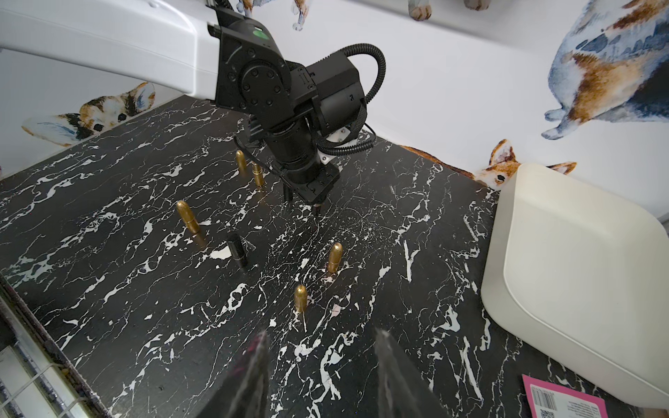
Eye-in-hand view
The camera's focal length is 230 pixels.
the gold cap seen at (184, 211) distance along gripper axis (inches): 11.1
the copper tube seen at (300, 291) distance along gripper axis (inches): 6.8
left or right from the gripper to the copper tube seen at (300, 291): left
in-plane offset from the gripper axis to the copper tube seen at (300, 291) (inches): left by 1.3, then down by 5.5
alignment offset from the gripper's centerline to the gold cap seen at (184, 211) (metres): left by 0.234, then down by 0.084
